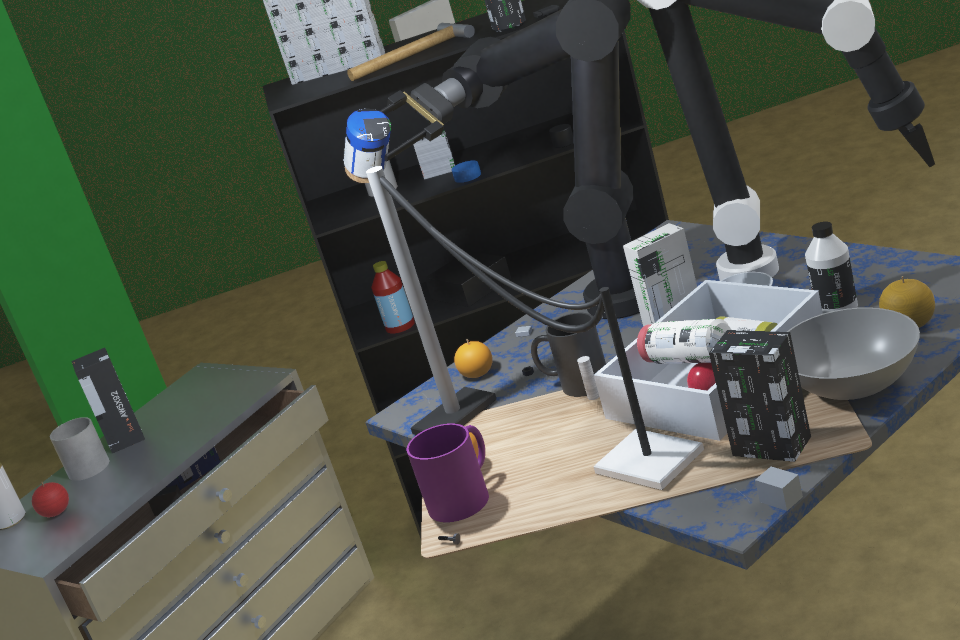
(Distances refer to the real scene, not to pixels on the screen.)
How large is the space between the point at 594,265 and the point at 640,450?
505 mm

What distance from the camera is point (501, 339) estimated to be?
233.0 cm

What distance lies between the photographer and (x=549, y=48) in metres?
2.18

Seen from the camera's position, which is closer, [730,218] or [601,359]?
[601,359]

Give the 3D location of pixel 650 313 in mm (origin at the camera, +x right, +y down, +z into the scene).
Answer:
(269, -10, 2132)

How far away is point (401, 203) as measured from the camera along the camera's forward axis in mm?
1933

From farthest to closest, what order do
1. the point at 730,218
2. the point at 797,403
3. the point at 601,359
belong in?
the point at 730,218 > the point at 601,359 > the point at 797,403

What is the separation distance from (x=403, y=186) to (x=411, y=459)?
4.042ft

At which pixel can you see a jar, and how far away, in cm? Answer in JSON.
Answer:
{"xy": [680, 340], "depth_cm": 191.9}

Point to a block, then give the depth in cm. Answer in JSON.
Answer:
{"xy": [779, 488], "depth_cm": 166.2}

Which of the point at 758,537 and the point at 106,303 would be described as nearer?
the point at 758,537

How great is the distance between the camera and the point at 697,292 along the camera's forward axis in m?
2.11

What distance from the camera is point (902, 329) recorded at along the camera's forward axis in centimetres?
188.6

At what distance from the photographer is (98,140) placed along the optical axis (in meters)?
4.86

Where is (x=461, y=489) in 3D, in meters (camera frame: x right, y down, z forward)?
(-0.025, 0.230, 1.835)

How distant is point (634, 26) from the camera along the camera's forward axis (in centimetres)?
509.8

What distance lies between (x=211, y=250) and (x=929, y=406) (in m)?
2.86

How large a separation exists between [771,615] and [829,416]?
37.76 inches

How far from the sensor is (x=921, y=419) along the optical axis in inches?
123.23
